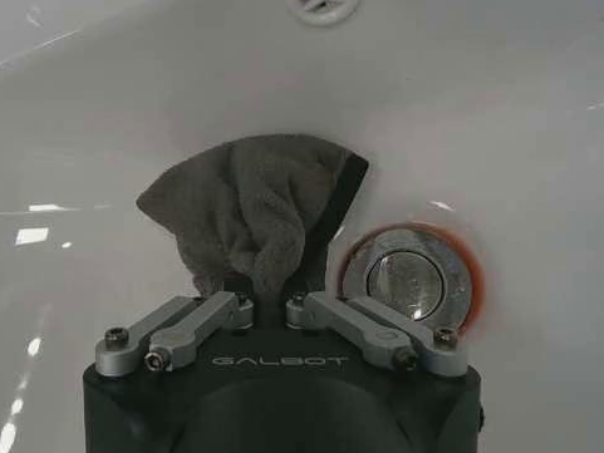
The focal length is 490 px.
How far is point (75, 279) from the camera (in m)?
0.296
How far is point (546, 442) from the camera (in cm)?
19.8
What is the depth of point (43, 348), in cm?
29.6
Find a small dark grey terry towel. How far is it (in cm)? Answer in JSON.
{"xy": [254, 207], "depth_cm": 19.0}
